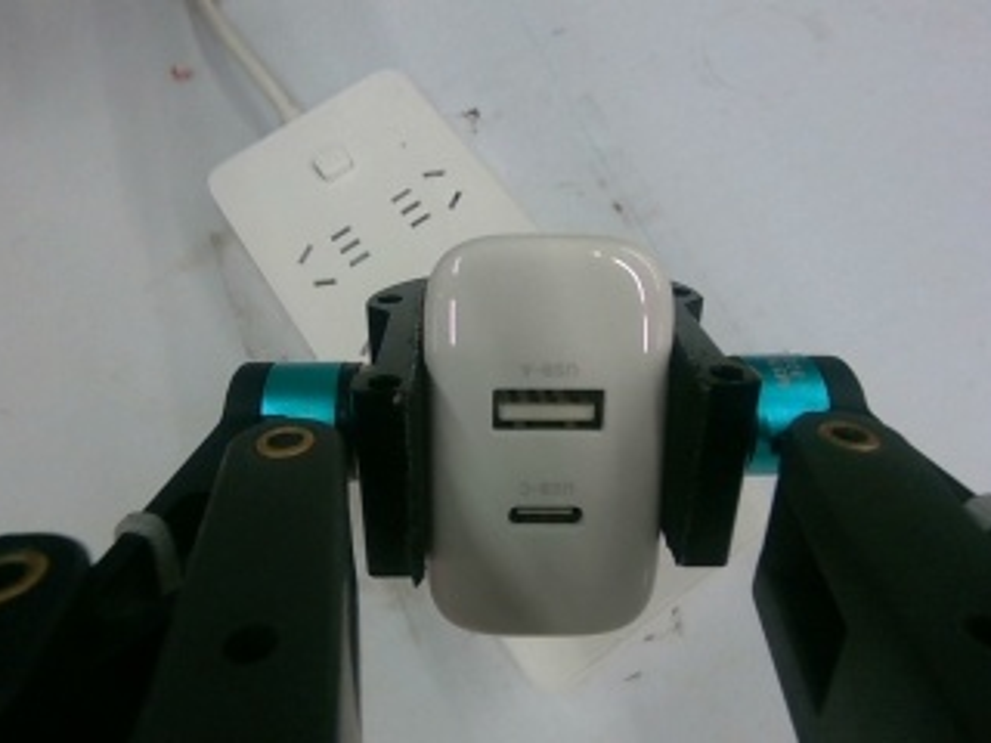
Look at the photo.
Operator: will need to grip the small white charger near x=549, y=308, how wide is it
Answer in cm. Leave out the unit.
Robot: 3.3
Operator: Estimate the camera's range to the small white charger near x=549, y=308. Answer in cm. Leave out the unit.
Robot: 9.6
